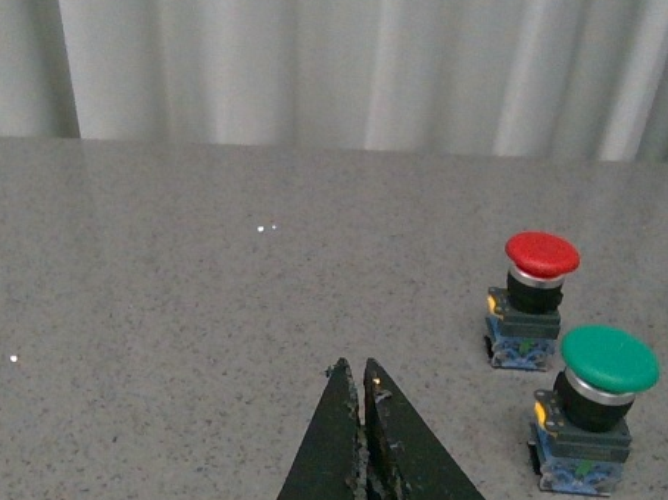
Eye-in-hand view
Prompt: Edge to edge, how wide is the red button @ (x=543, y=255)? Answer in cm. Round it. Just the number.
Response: 4

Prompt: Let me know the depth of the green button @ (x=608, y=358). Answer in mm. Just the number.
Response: 234

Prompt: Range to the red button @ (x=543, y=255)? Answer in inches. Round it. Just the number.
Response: 12

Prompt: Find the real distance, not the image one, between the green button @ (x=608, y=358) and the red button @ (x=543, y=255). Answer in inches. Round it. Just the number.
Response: 3

